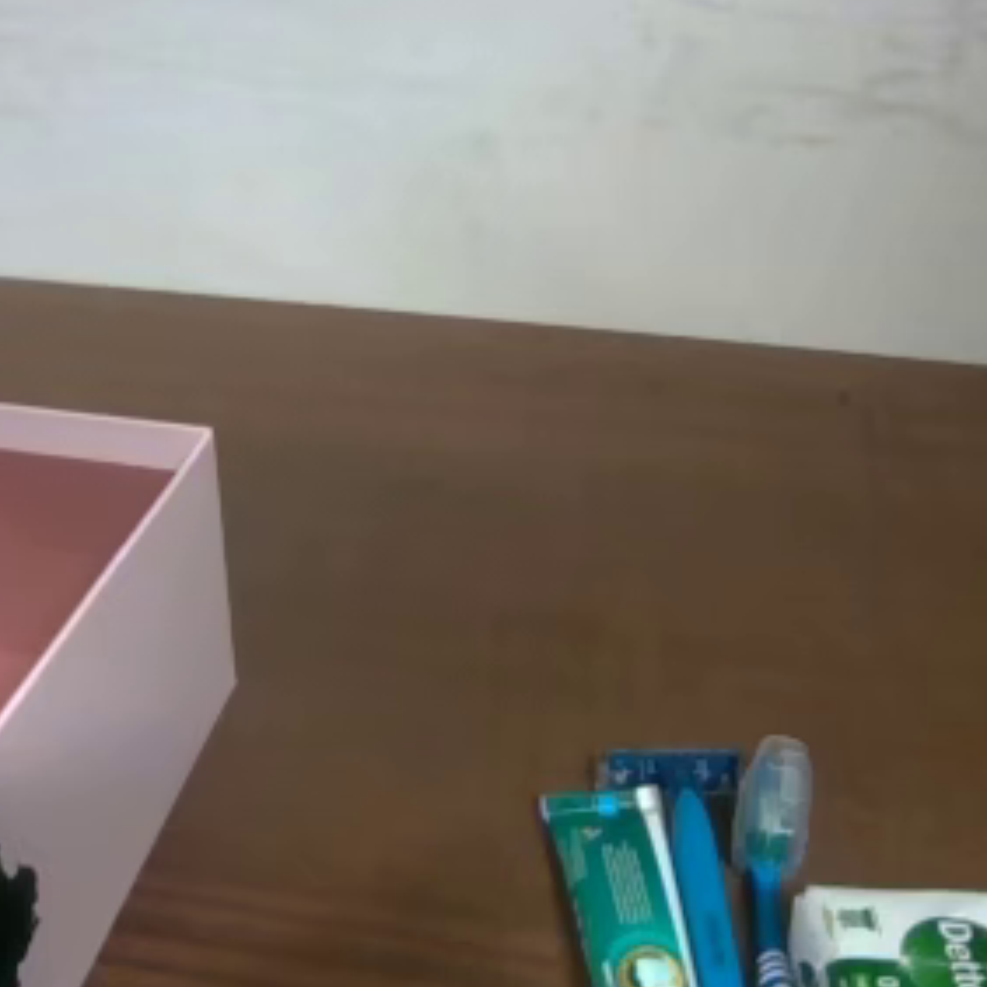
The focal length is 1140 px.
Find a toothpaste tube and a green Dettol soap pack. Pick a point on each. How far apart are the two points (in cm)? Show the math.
Toothpaste tube: at (607, 827), depth ≈ 30.6 cm
Green Dettol soap pack: at (918, 957), depth ≈ 25.1 cm
Gap in the image plane ≈ 6.7 cm
Depth gap = 30.6 - 25.1 = 5.5 cm
Straight-line distance = √(gap in the image plane² + depth gap²) = √(6.7² + 5.5²) = 8.7 cm
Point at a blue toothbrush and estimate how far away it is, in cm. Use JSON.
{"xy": [778, 782], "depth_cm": 30.6}
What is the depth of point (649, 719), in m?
0.361
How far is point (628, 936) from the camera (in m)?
0.269
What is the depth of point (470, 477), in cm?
48.6
